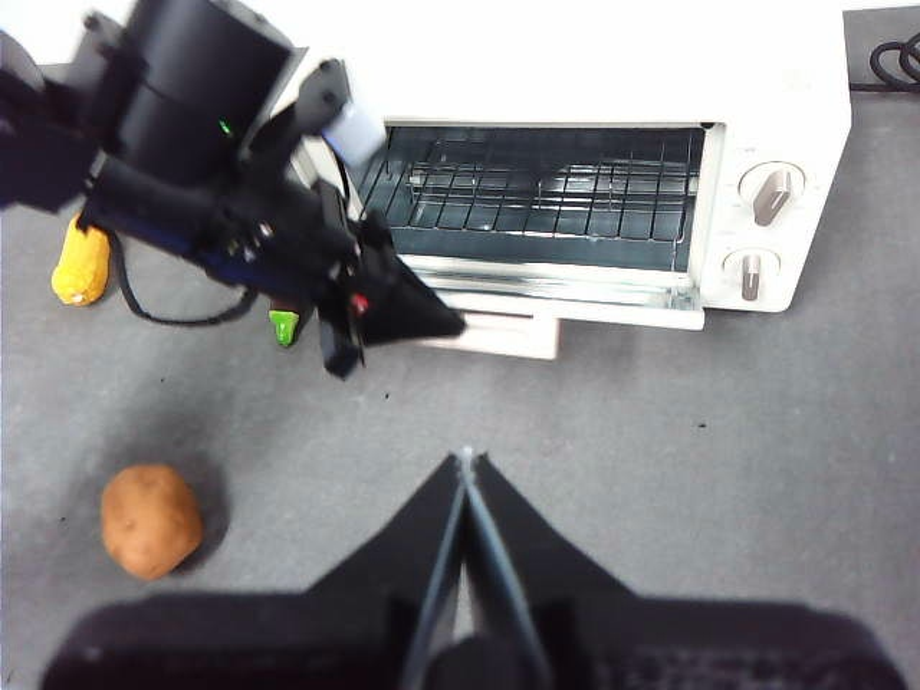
- Is the fingertip distance to the potato shorter than 10 inches? (Y/N)
- N.
- Which horizontal and vertical shift centers the end effector on the oven, in inches?
- Right by 3.3 inches, up by 3.6 inches.
- What forward advance puts the fingertips level with the oven, in inches?
- 13.5 inches.
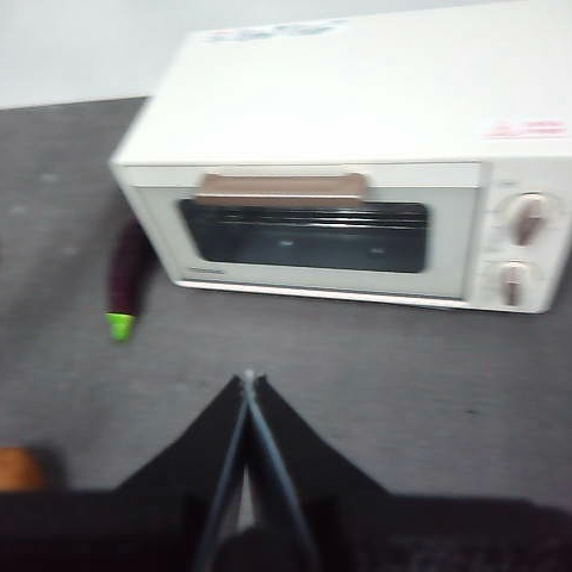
- Is the fingertip distance to the oven shorter than 6 inches? (Y/N)
- N.
